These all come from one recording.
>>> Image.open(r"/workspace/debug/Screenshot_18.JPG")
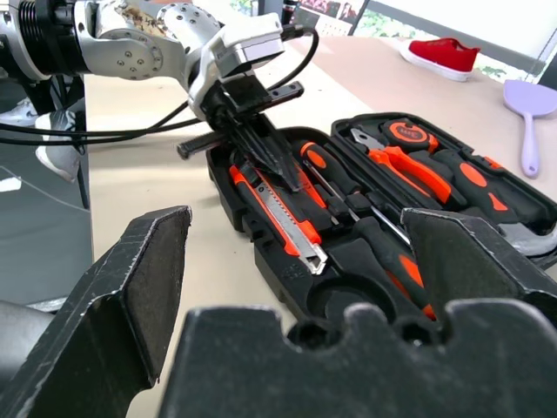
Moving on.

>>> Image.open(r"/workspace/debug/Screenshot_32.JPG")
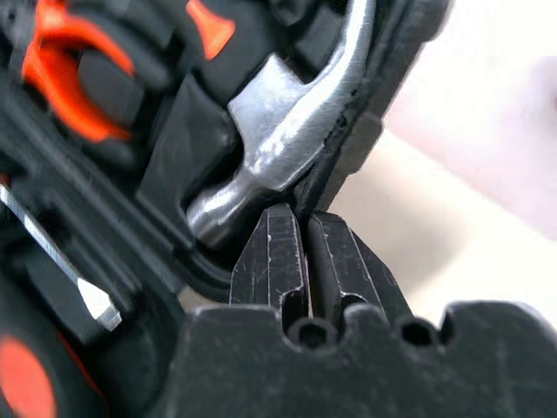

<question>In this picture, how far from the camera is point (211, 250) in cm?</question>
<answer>13.4 centimetres.</answer>
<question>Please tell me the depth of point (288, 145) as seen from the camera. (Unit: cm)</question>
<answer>Its depth is about 9.5 centimetres.</answer>
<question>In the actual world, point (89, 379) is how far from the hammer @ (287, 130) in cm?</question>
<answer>Close to 10.6 centimetres.</answer>
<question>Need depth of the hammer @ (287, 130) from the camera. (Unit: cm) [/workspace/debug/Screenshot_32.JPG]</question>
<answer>Approximately 9.5 centimetres.</answer>
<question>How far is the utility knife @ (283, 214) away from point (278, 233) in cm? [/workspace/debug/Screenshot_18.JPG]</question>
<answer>Looks like 2.0 centimetres.</answer>
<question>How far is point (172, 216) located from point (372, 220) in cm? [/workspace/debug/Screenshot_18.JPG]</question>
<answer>Around 21.7 centimetres, point to point.</answer>
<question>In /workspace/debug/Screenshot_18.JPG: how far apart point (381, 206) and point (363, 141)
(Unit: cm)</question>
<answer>Close to 10.6 centimetres.</answer>
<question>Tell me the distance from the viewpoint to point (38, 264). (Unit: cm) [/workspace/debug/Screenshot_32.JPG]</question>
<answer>The depth is 13.9 centimetres.</answer>
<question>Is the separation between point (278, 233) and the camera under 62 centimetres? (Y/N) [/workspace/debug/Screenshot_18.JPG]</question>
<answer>Y</answer>
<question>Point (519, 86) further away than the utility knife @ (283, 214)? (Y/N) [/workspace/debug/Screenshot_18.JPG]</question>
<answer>Y</answer>
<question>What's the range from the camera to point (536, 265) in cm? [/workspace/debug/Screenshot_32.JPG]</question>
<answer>Roughly 18.2 centimetres.</answer>
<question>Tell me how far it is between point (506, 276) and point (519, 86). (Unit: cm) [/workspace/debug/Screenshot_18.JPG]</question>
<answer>Best guess: 68.4 centimetres.</answer>
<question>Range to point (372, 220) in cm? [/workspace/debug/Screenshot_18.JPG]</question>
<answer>Somewhere near 27.6 centimetres.</answer>
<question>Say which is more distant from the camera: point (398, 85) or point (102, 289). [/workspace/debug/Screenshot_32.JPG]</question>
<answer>I'd go with point (102, 289).</answer>
